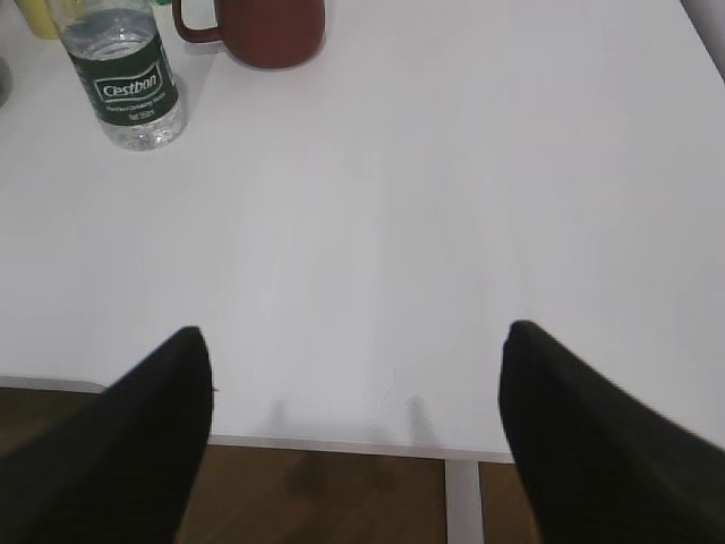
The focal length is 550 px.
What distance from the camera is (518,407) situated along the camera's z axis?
0.359 ft

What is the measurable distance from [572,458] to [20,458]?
0.079 metres

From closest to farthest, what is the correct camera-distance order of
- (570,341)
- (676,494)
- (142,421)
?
(676,494) < (142,421) < (570,341)

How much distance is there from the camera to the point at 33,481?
68 millimetres

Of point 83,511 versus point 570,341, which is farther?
point 570,341

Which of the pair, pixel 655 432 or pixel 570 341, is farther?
pixel 570 341

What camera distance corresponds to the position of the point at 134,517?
83 millimetres

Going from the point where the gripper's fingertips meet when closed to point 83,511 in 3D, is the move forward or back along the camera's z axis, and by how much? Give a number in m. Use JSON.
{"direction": "back", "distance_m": 0.053}

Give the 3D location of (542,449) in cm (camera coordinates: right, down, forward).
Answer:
(3.1, 3.5, 9.9)

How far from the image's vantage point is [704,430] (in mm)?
288

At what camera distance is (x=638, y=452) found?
2.81 inches

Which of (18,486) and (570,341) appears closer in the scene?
(18,486)

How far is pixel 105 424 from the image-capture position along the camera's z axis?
0.082 meters

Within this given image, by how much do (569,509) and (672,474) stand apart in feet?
0.088

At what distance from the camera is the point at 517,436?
111 millimetres

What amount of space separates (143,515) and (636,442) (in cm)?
7.3

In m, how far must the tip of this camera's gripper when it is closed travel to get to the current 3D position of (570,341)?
0.235

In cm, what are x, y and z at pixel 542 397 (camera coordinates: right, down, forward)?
(3.1, 2.5, 9.7)

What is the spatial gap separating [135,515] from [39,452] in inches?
0.70

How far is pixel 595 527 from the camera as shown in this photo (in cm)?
7.9

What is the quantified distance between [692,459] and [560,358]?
30 mm

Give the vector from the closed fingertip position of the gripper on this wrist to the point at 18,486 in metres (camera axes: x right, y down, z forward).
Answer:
(-0.040, 0.003, -0.054)

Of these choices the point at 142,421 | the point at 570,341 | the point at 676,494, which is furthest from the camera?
the point at 570,341

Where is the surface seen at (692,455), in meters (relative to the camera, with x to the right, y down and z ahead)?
(0.042, 0.026, 0.072)

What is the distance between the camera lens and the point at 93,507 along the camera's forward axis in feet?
0.233

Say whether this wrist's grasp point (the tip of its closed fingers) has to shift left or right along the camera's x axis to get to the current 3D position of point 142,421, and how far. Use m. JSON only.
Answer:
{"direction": "left", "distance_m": 0.033}

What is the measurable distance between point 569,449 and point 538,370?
0.049 ft
